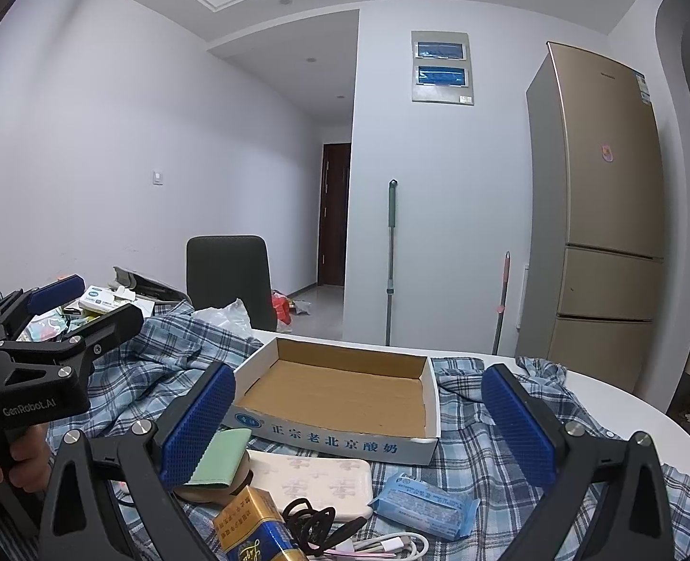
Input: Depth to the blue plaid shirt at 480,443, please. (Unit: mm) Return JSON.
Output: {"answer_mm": 255}
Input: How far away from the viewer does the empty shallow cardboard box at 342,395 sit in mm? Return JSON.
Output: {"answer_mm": 371}
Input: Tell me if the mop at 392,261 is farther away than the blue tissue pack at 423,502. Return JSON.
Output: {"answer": true}
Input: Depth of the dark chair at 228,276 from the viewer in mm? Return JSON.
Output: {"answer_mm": 1133}
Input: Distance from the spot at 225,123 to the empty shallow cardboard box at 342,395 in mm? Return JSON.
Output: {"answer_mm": 2508}
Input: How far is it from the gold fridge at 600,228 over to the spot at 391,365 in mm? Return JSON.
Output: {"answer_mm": 922}
